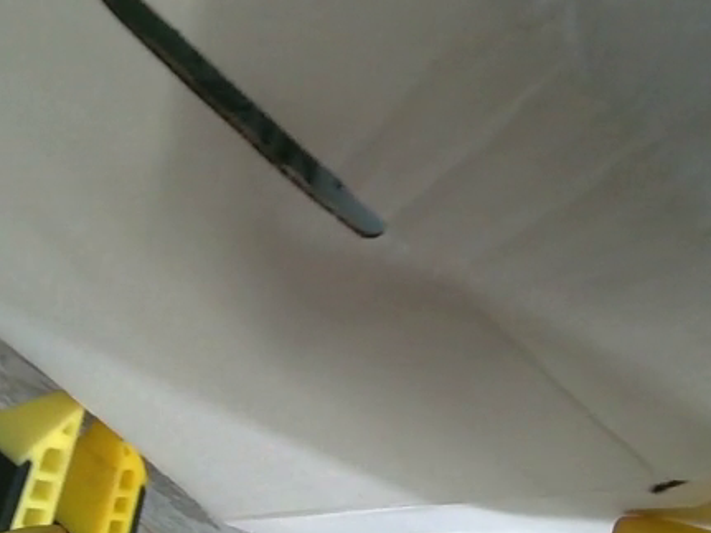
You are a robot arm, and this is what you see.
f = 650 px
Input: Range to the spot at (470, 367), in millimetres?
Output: 99 mm.
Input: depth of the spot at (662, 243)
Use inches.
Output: 2.8 in.
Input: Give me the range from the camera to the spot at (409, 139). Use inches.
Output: 3.1 in.
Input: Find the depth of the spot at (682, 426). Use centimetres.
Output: 8.6 cm.
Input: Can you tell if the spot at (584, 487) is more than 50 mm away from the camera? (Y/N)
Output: Y.
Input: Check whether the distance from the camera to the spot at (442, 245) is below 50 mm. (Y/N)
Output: N.
